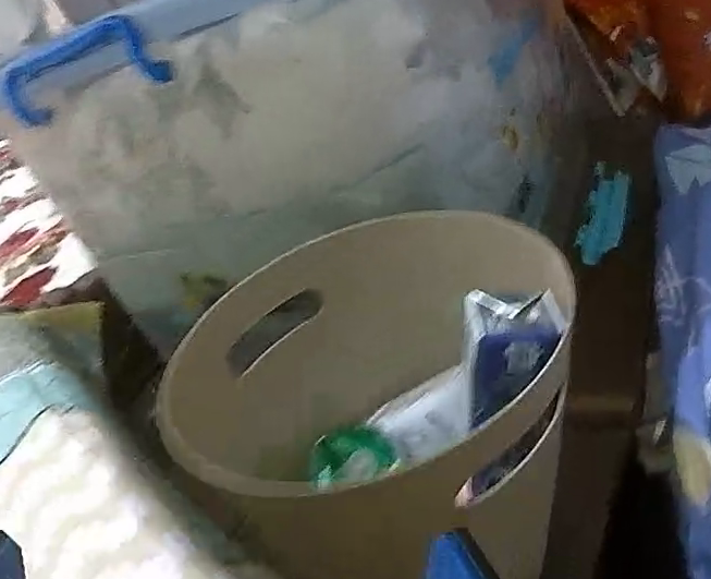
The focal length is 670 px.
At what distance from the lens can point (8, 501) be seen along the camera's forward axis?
28.8cm

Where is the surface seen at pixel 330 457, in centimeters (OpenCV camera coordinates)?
(-1.5, 10.6, 42.1)

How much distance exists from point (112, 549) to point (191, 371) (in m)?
0.139

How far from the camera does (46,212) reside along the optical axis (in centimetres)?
98.2

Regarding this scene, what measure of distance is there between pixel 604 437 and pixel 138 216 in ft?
1.344

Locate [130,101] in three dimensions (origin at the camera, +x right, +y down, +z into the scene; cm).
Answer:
(-15.4, -13.6, 44.6)

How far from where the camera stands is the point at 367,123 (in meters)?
0.404

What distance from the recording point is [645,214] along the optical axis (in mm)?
700

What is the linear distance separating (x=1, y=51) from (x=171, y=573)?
1.535ft

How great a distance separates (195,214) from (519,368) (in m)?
0.291

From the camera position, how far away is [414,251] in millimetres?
415

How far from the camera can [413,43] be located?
14.72 inches

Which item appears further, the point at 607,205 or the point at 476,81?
the point at 607,205

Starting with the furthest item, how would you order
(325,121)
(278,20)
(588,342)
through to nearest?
(588,342) > (325,121) > (278,20)

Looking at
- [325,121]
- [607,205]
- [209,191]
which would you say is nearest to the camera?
[325,121]

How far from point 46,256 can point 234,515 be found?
2.121 feet

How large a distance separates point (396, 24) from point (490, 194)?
0.485 feet

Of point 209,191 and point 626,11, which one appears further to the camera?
point 626,11

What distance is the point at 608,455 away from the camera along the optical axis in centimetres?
47.3

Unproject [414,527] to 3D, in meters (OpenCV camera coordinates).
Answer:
(0.027, 0.097, 0.266)

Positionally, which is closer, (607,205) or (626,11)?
(607,205)

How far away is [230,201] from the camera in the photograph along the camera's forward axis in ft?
1.555

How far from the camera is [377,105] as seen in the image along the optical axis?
1.299ft
